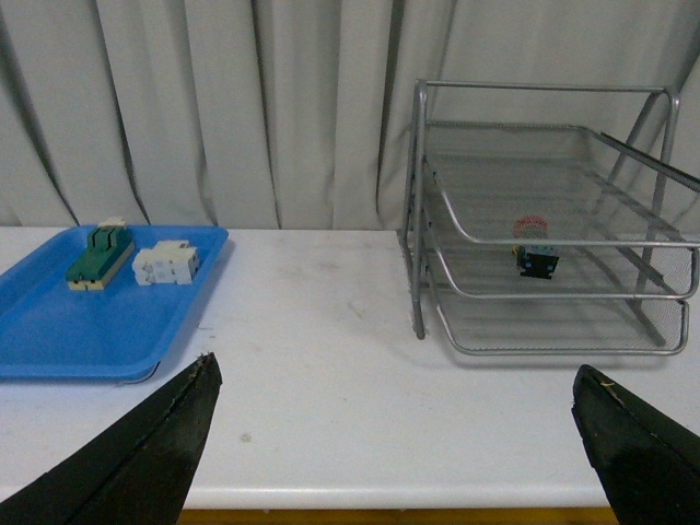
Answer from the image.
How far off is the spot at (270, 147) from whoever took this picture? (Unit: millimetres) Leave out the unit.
673
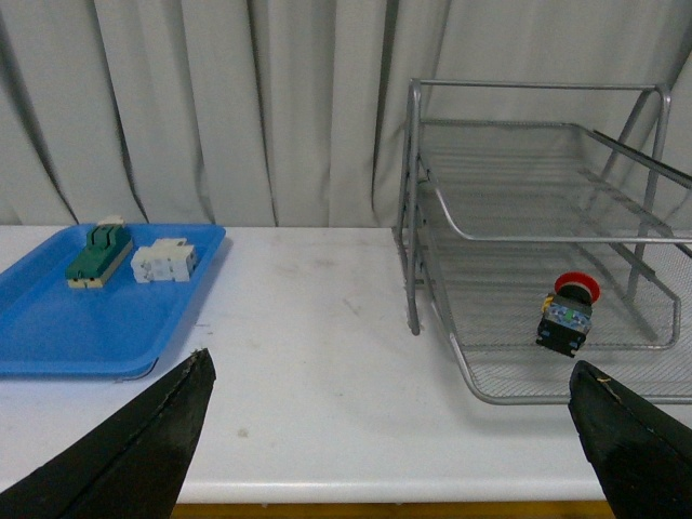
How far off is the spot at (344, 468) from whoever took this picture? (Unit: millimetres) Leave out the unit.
354
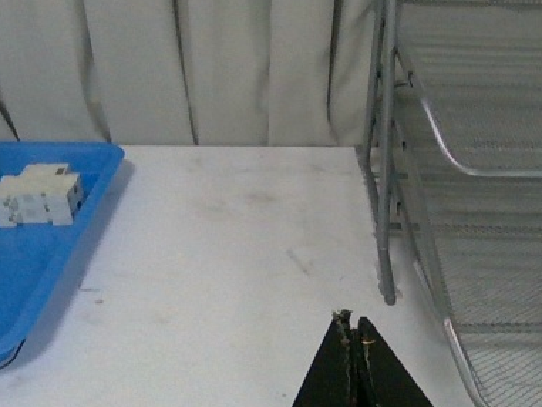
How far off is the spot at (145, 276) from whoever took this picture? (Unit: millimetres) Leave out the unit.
505
